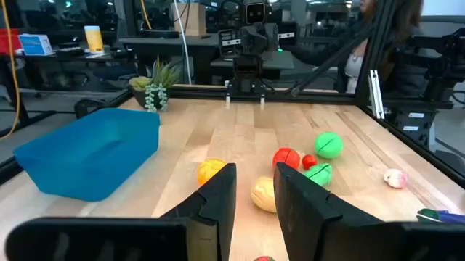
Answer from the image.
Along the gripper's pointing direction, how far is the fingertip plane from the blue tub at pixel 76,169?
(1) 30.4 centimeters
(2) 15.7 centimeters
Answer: (2) 15.7 centimeters
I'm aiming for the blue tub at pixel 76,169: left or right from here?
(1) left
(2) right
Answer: (1) left
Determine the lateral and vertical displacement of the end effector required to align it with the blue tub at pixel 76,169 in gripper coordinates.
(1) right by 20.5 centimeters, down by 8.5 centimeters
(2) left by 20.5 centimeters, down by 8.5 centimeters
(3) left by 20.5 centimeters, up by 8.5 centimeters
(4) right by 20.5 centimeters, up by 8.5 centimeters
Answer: (2) left by 20.5 centimeters, down by 8.5 centimeters
